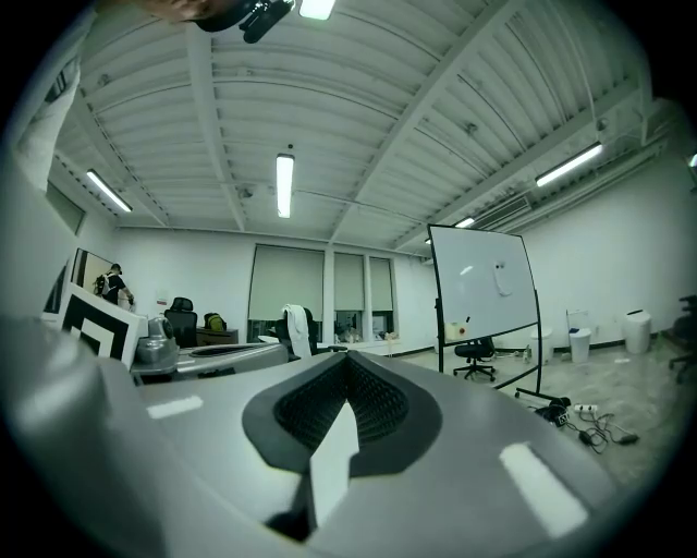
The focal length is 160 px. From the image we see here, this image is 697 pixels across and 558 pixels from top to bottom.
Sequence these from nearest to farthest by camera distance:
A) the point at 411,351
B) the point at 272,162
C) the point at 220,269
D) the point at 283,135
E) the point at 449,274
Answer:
the point at 449,274, the point at 283,135, the point at 272,162, the point at 220,269, the point at 411,351

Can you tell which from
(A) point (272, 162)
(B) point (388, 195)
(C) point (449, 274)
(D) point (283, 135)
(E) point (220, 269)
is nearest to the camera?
(C) point (449, 274)

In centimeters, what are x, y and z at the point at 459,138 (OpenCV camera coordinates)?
(126.6, -155.6, 137.6)

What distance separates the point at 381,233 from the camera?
12.054ft

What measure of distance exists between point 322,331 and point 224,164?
330.8 centimetres

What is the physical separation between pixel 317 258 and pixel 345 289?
3.150 feet

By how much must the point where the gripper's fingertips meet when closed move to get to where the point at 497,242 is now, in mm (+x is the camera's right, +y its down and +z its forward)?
(1335, -332, 1073)

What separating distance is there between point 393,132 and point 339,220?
1817mm

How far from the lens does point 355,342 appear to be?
3.520 meters

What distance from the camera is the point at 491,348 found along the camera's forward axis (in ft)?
5.827

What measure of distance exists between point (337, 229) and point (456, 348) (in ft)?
9.657

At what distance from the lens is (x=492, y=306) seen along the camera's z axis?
1019mm

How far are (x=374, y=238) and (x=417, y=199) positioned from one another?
1514mm

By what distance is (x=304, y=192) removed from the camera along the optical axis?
2126mm

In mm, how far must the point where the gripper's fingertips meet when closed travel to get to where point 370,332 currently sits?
3778

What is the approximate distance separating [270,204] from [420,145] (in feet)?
7.995

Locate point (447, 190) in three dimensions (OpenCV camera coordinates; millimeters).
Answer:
(1545, -1320, 2230)

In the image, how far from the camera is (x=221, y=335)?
215.4cm

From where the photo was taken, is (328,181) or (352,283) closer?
(328,181)

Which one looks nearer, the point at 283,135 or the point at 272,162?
the point at 283,135

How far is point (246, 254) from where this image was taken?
3187 millimetres

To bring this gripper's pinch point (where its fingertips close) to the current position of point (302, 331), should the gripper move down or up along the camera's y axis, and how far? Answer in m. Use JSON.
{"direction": "down", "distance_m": 0.567}

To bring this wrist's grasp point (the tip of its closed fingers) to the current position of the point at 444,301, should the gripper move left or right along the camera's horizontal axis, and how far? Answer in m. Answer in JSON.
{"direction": "right", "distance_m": 0.652}

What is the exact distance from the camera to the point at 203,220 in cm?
269.8

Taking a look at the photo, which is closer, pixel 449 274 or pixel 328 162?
pixel 449 274

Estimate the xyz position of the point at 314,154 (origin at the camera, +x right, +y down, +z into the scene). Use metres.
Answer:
(-0.421, -1.426, 1.700)

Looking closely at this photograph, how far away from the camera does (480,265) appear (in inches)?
43.59
